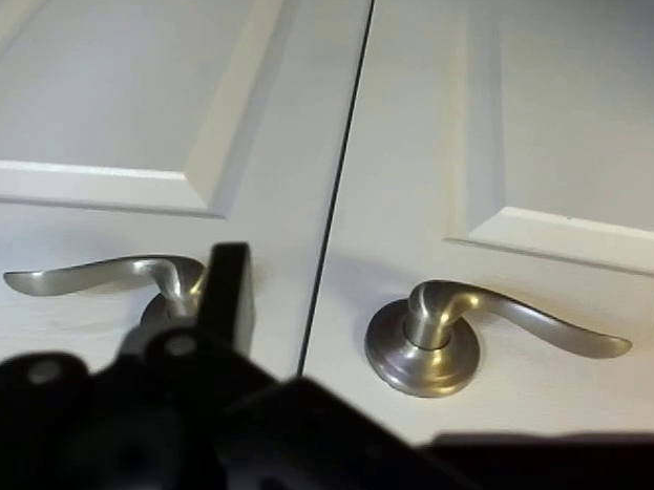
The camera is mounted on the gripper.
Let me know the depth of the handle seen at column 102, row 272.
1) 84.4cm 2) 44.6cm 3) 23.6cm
2)
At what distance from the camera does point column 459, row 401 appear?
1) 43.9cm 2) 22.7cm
1)
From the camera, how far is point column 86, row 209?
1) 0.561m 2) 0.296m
1)
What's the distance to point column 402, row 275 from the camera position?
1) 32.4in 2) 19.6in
2)
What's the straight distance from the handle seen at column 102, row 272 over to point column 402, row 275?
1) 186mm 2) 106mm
1)
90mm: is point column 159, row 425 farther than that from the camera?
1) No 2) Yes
2)
